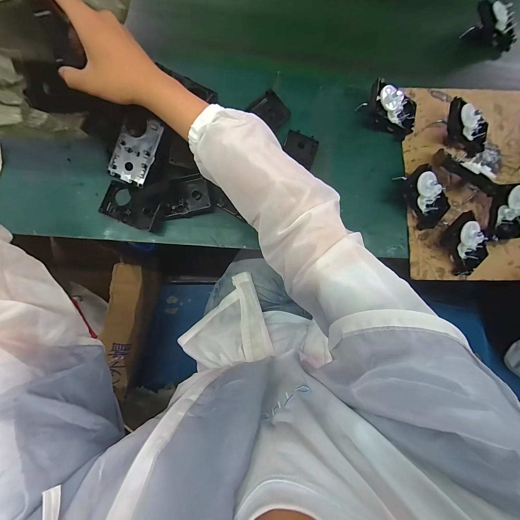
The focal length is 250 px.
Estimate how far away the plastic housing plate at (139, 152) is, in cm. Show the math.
Edge pixels: (152, 119), (129, 184)
Actual size ≈ 10.1 cm
Size in pixels = √((152 − 129)² + (184 − 119)²) = 69 px
Depth = focal length × actual size / size in pixels = 250 × 10.1 / 69 = 36.6 cm
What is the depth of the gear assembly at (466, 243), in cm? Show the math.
Edge pixels: (454, 220), (475, 269)
Actual size ≈ 9.5 cm
Size in pixels = √((475 − 454)² + (269 − 220)²) = 53 px
Depth = focal length × actual size / size in pixels = 250 × 9.5 / 53 = 44.8 cm
